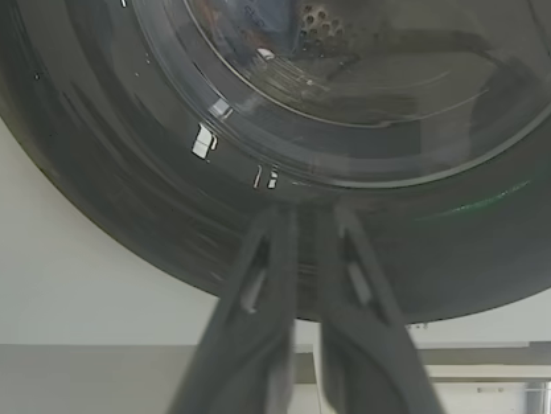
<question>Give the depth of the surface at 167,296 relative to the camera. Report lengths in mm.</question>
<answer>The surface at 167,296 sits about 507 mm away.</answer>
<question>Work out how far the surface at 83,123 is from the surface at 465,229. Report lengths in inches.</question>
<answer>~10.4 in</answer>
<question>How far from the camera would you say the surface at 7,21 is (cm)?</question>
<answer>It's 39.0 cm away.</answer>
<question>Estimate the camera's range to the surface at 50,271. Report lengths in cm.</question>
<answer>It's 51.2 cm away.</answer>
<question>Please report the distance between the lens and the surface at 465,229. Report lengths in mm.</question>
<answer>The depth is 436 mm.</answer>
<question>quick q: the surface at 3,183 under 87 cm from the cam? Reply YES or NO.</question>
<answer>YES</answer>
